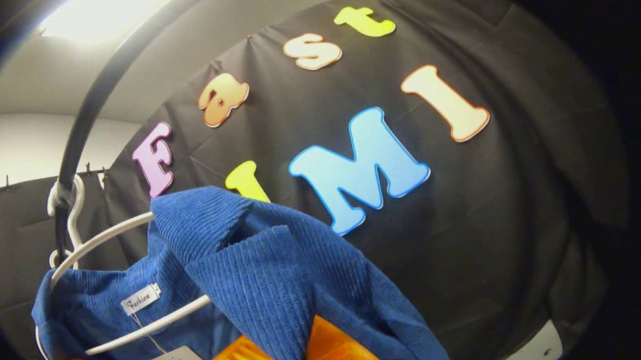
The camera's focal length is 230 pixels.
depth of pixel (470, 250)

511 millimetres

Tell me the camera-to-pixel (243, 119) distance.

711 millimetres

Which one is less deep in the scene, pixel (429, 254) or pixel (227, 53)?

Pixel (429, 254)

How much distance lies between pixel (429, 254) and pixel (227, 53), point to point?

1098 millimetres

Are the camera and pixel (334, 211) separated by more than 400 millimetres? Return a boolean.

True

